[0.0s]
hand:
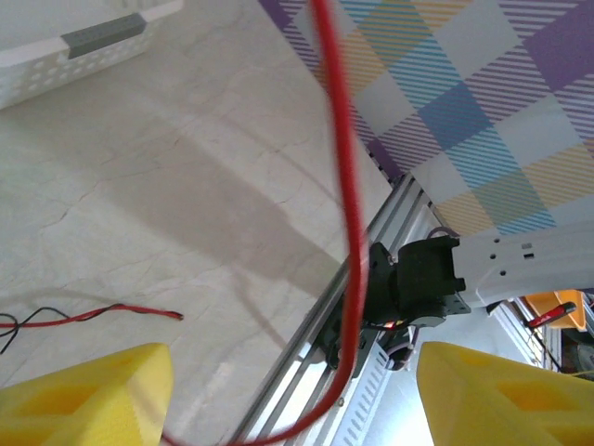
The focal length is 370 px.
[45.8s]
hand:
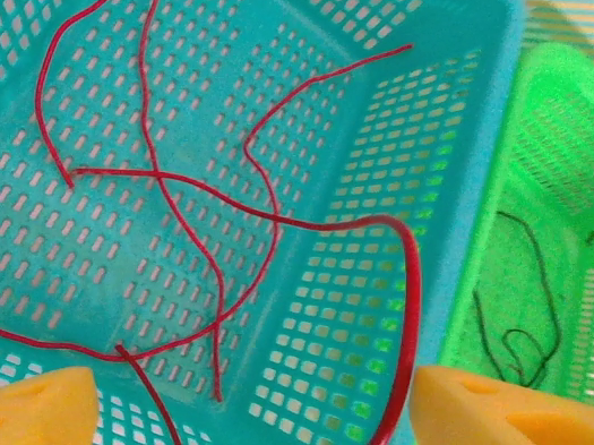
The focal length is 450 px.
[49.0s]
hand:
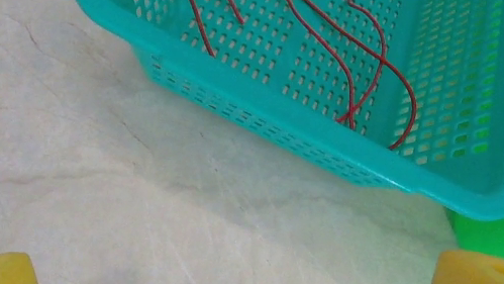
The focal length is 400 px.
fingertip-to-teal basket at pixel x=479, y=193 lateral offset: 5 in right.
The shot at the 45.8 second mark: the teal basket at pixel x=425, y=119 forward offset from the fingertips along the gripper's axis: 8 in.
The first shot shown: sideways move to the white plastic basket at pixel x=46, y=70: 8 in left.
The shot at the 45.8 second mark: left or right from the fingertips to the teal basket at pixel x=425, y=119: Right.
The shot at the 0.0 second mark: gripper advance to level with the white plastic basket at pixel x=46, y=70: 10 in.
